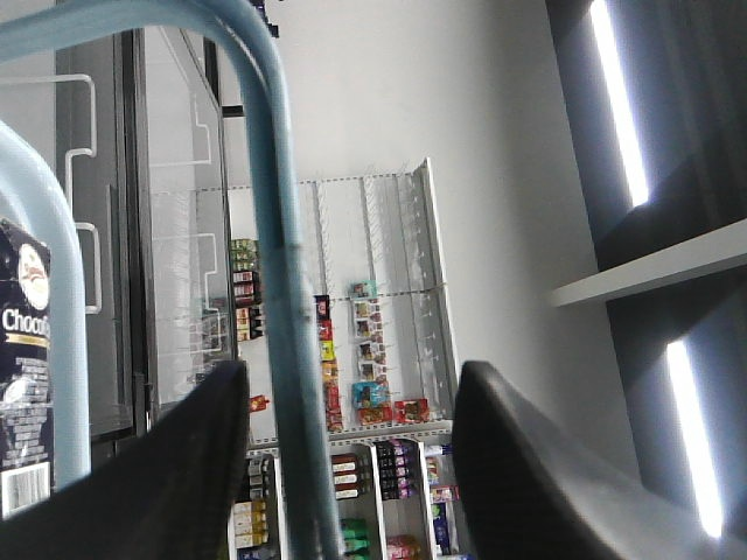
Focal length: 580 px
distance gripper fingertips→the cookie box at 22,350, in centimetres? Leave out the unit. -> 12.7
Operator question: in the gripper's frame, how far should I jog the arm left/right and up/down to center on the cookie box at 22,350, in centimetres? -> 10.7 left, then 2.5 down
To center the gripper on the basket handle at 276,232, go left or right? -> left
